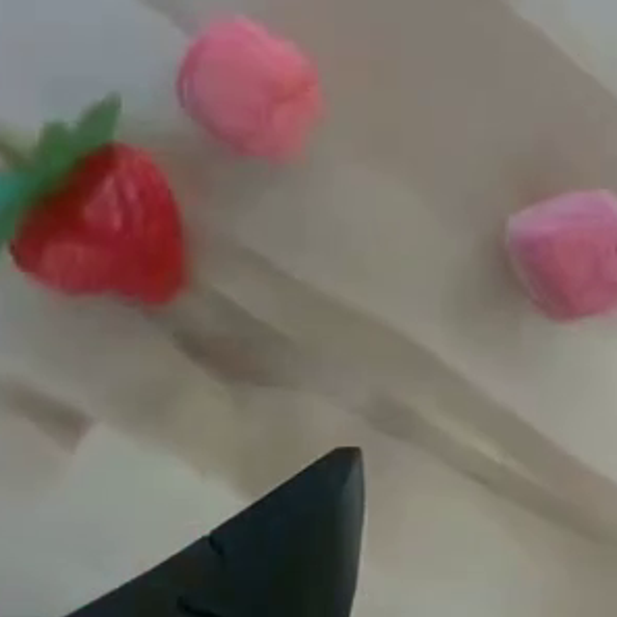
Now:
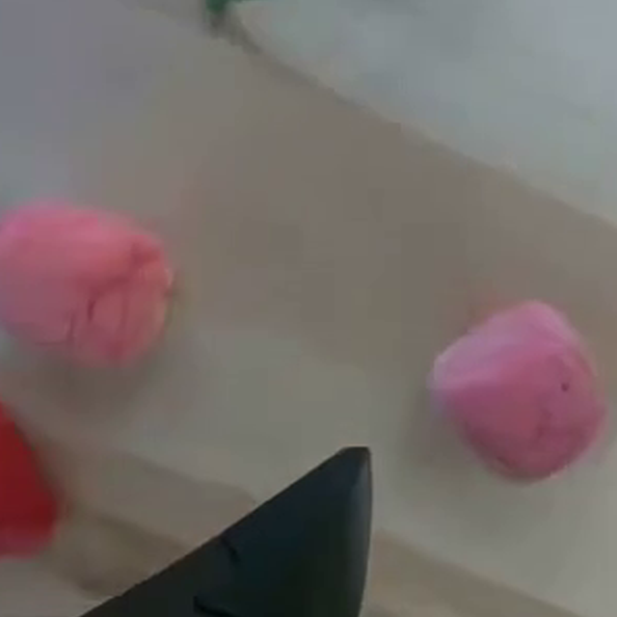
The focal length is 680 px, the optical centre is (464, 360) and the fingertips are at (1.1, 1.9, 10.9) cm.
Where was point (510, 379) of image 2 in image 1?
[577, 236]
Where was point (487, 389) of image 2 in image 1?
[554, 242]
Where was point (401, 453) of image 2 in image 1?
[461, 291]
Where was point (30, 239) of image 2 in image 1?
[239, 46]
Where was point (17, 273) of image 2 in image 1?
[226, 69]
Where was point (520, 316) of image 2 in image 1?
[589, 196]
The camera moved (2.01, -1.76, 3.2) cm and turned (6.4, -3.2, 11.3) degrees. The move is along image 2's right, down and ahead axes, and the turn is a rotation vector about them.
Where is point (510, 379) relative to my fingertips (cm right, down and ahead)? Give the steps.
In image 1: (577, 236)
Lens distortion: small
With the camera's turn undone = (577, 236) rotated by (-6.4, 3.2, -11.3) degrees = (595, 289)
Parallax in y = 289 - 379 = -90 px
Pixels from centre = 289 - 360 = -71 px
Depth = (focal length * move down - pixels from centre * move ahead) / parallax = (680 * (-1.76) - (-71) * 3.2) / (-90) = (-1196.8 - (-227.2)) / (-90) = -969.6 / (-90) = 10.8 cm
Right of the camera = (x - centre x) * depth / focal length = (510 - 464) * 10.8 / 680 = 0.7 cm
Down from the camera = (y - centre y) * depth / focal length = (379 - 360) * 10.8 / 680 = 0.3 cm
From the fingertips = (right, down, depth) - fingertips = (0.7, 0.3, 10.8) - (1.1, 1.9, 10.9) = (-0.4, -1.6, -0.1) cm
Would the fingertips close on that exact spot? maybe
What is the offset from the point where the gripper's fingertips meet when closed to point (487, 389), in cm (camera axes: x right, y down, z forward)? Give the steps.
In image 1: (554, 242)
Lens distortion: small
With the camera's turn undone = (554, 242) rotated by (-6.4, 3.2, -11.3) degrees = (574, 299)
Parallax in y = 299 - 389 = -90 px
Pixels from centre = 299 - 360 = -61 px
Depth = (focal length * move down - pixels from centre * move ahead) / parallax = (680 * (-1.76) - (-61) * 3.2) / (-90) = (-1196.8 - (-195.2)) / (-90) = -1001.6 / (-90) = 11.1 cm
Right of the camera = (x - centre x) * depth / focal length = (487 - 464) * 11.1 / 680 = 0.4 cm
Down from the camera = (y - centre y) * depth / focal length = (389 - 360) * 11.1 / 680 = 0.5 cm
From the fingertips = (right, down, depth) - fingertips = (0.4, 0.5, 11.1) - (1.1, 1.9, 10.9) = (-0.7, -1.4, 0.2) cm
Would the fingertips close on that exact spot? maybe
